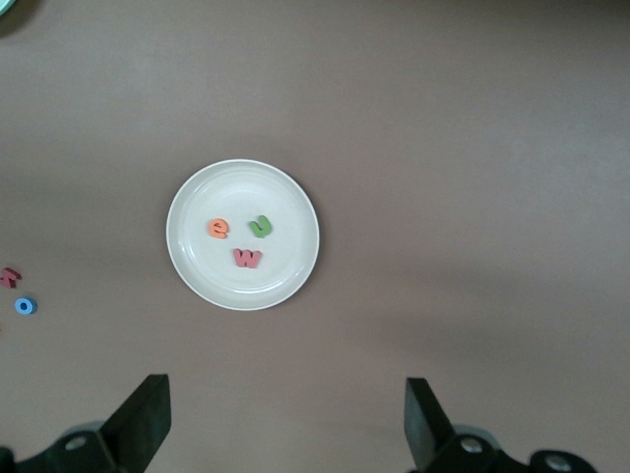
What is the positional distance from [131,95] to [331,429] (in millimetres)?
540

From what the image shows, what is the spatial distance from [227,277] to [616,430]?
0.60 meters

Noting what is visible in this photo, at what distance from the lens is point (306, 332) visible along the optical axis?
1.850ft

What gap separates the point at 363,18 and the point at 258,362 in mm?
476

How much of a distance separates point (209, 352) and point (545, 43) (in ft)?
1.96

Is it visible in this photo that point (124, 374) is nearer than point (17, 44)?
No

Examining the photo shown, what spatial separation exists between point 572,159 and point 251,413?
1.847 feet

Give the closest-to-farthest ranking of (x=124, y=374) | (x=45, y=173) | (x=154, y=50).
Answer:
(x=154, y=50), (x=45, y=173), (x=124, y=374)

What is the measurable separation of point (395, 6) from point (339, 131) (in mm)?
160

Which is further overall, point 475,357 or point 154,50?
point 475,357

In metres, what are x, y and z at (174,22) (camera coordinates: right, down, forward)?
(-0.173, -0.264, 0.495)

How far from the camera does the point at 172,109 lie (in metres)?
0.51

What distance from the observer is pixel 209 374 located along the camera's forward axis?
0.58 meters

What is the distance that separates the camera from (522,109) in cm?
49.7

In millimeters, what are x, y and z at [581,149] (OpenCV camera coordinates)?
(339, -110, 503)

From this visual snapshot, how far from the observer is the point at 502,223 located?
52.5 cm

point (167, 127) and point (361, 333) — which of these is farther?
point (361, 333)

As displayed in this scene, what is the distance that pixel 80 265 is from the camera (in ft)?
1.83

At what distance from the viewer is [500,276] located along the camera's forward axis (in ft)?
1.76

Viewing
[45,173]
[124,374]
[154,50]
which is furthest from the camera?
[124,374]

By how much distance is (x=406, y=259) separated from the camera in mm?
539

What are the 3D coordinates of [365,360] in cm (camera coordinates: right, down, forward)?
(7.1, 17.6, 56.8)

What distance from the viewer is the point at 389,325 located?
557mm
